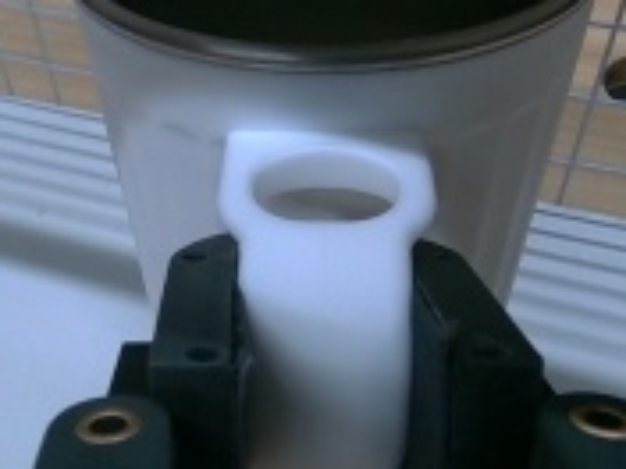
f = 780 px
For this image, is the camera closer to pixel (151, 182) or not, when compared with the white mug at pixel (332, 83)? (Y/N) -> N.
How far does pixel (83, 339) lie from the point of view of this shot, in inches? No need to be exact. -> Roughly 9 inches.
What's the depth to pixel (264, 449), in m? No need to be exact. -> 0.09 meters.
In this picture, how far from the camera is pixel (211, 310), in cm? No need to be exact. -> Depth: 8 centimeters.
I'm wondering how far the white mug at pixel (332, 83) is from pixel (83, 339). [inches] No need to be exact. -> Estimated: 7 inches.
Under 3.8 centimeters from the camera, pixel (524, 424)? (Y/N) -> N.
